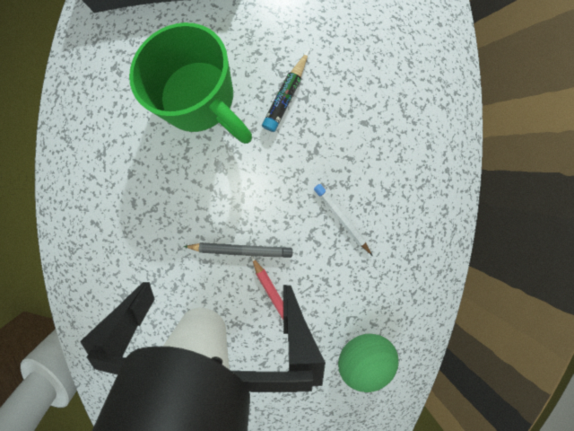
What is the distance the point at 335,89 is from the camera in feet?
0.826

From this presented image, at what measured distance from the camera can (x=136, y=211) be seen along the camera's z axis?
24.4cm

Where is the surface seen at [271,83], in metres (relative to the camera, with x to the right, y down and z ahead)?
(-0.015, -0.123, 0.243)

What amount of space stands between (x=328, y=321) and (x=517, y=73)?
58.7 centimetres

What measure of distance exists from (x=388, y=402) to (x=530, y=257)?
364mm

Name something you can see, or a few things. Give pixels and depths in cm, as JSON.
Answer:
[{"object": "pencil", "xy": [268, 286], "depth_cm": 26.3}, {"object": "pen", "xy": [241, 250], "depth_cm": 25.4}, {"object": "mug", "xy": [186, 79], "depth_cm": 22.8}, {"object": "marker", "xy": [284, 95], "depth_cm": 23.3}, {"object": "ball", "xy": [368, 363], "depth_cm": 23.9}]

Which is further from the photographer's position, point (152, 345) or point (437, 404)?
point (437, 404)

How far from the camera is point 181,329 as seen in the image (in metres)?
0.217

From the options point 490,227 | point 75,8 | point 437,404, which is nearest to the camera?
point 75,8

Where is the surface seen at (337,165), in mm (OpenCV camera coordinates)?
(49, -48, 264)

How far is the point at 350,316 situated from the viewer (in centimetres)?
29.1

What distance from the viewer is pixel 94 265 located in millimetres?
245

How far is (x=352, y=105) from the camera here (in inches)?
10.09

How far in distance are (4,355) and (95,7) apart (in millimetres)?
1347

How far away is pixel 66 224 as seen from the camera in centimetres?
23.4

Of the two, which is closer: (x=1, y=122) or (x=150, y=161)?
(x=150, y=161)

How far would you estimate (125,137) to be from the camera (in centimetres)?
23.2

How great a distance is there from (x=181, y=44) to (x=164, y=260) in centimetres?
19.7
